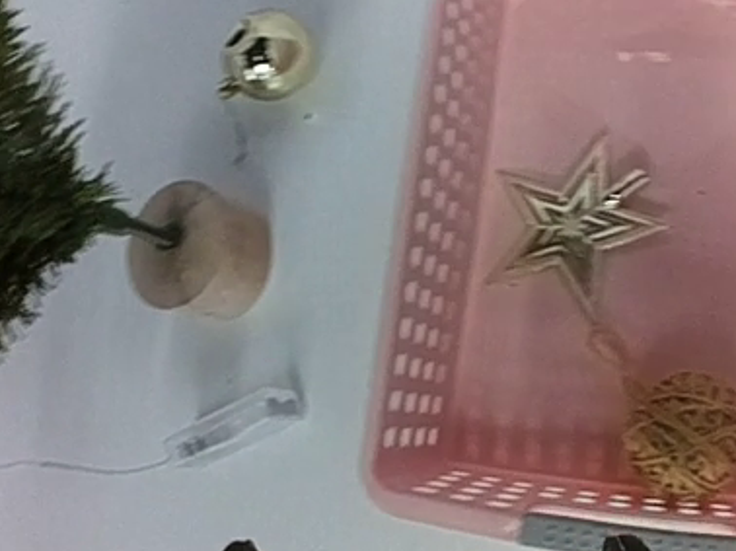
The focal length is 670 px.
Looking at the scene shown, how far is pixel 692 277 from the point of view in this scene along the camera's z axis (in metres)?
0.29

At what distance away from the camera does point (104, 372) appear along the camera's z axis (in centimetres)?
43.6

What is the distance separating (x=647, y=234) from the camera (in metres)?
0.30

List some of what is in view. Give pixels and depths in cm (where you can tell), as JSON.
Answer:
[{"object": "wicker ball", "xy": [686, 435], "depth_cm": 23.6}, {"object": "gold star", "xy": [579, 220], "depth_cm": 31.5}, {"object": "clear battery box", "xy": [234, 427]}, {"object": "pink basket", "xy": [415, 256], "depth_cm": 27.6}, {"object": "small shiny gold bauble", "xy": [267, 57], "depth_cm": 38.3}]

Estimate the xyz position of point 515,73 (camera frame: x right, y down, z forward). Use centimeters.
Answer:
(8.0, -11.1, 35.0)

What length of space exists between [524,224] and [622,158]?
6.0cm

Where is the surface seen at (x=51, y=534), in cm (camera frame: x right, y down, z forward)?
(-23.5, 19.1, 43.4)

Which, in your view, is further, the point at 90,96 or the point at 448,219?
the point at 90,96

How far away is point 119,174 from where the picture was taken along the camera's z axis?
468mm

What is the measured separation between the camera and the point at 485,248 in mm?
336

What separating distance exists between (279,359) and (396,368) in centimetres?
13.0

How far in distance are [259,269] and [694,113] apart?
252 mm

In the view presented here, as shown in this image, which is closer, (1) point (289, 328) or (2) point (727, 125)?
(2) point (727, 125)

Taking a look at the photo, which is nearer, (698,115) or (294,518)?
(698,115)

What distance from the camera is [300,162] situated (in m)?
0.40

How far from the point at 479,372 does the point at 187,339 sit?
188mm

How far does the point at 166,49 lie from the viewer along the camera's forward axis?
1.563ft

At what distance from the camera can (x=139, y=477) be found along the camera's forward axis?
407 mm
